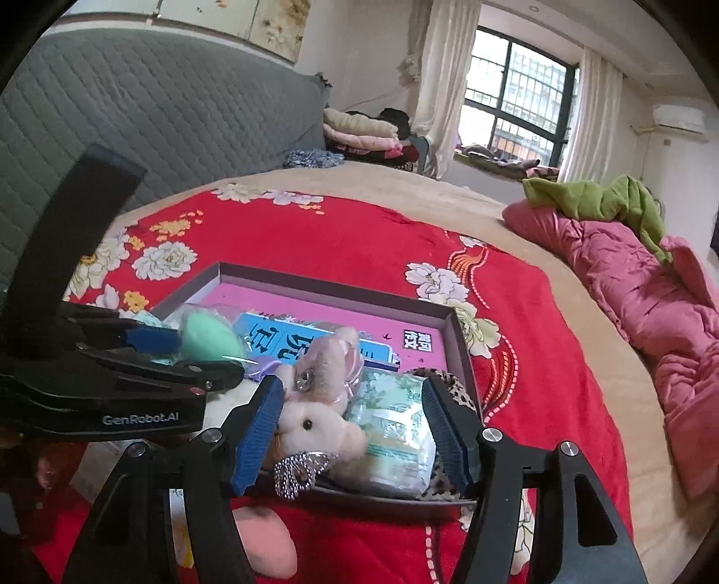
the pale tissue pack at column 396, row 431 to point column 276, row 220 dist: 46.9 centimetres
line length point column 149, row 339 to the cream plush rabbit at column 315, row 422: 12.8 centimetres
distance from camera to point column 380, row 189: 95.8 centimetres
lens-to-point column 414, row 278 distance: 41.5 centimetres
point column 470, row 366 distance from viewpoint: 22.8 centimetres
